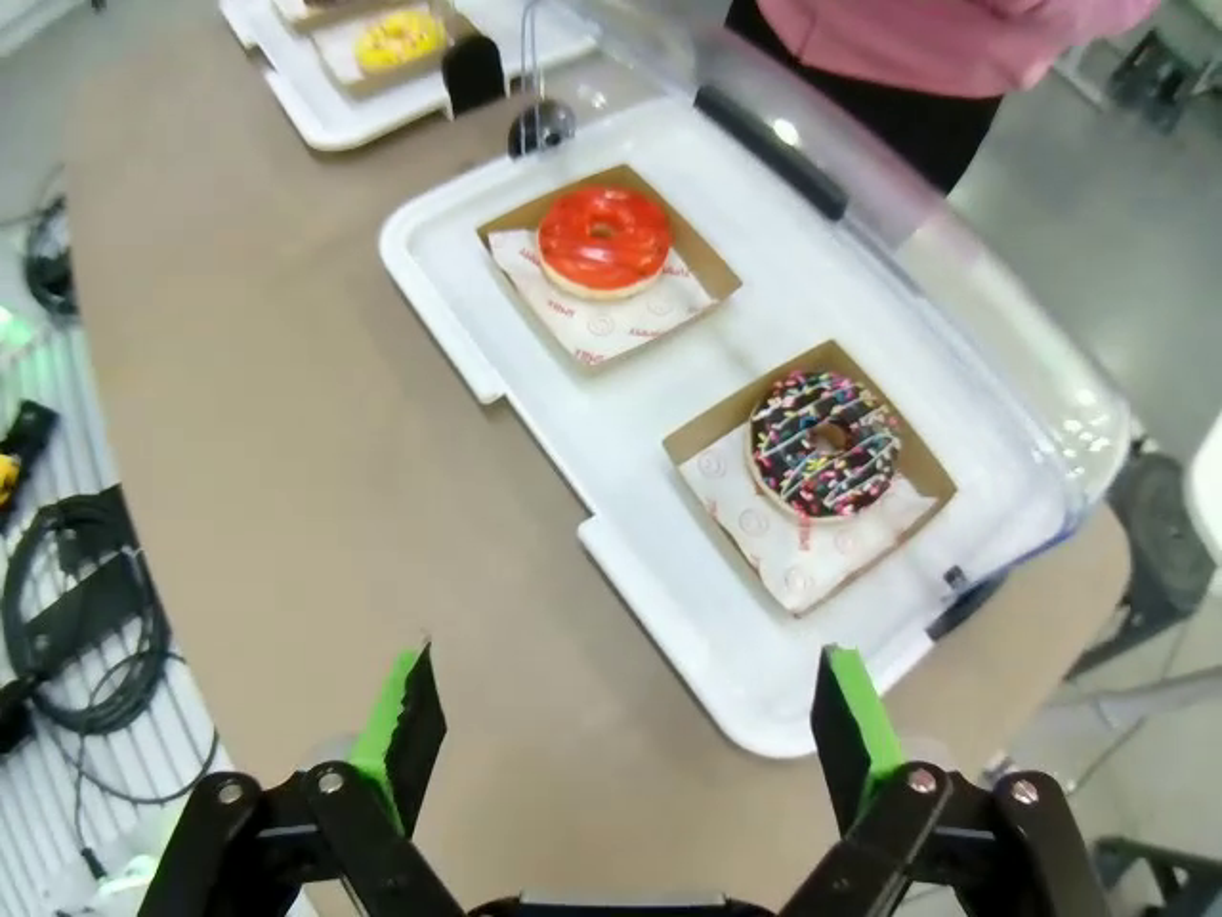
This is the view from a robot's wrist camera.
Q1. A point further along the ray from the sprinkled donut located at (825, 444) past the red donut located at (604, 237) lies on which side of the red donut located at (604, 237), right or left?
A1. Left

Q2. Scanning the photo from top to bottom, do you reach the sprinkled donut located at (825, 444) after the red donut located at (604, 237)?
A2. Yes

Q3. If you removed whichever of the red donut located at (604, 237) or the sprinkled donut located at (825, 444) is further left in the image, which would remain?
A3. The sprinkled donut

